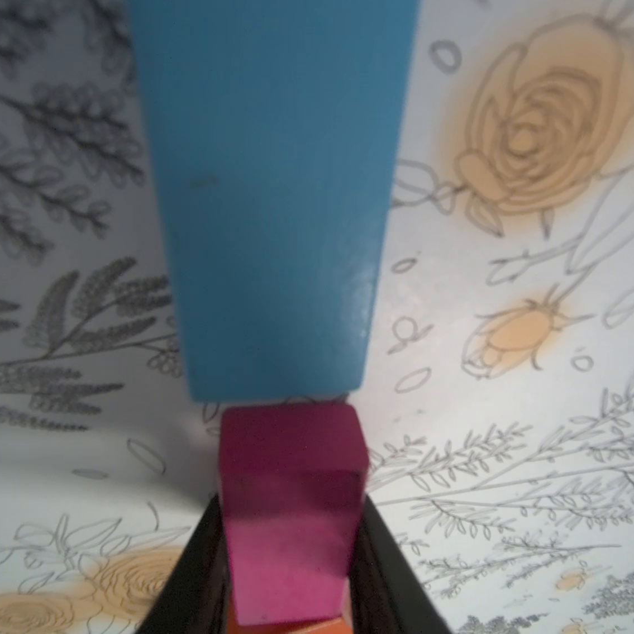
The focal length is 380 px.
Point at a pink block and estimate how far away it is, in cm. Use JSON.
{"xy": [277, 565], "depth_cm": 8.3}
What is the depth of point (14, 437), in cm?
7.7
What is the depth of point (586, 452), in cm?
10.3
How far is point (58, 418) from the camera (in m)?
0.07
